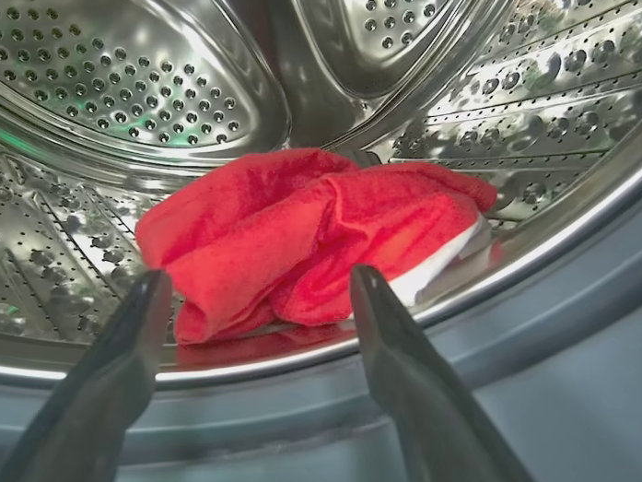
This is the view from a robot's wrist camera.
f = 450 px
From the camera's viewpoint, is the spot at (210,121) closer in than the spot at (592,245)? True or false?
false
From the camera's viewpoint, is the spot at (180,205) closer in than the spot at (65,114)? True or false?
true
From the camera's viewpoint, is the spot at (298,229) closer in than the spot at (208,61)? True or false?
true
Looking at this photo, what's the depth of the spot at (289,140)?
Its depth is about 39.4 centimeters.
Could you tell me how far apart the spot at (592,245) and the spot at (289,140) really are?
The distance is about 29.6 centimeters.
